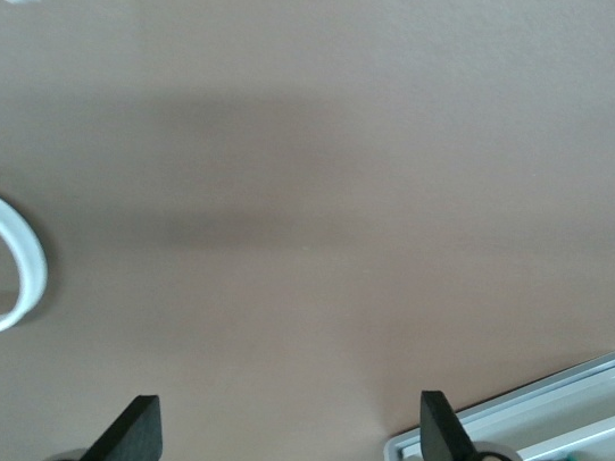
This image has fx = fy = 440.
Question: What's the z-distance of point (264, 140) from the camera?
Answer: Around 39 cm.

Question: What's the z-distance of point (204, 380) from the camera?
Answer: Around 49 cm.

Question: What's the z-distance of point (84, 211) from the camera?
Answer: Around 42 cm.

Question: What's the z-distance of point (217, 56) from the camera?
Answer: Around 36 cm.

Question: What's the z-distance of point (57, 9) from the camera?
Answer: Around 36 cm.

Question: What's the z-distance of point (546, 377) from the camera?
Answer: Around 46 cm.

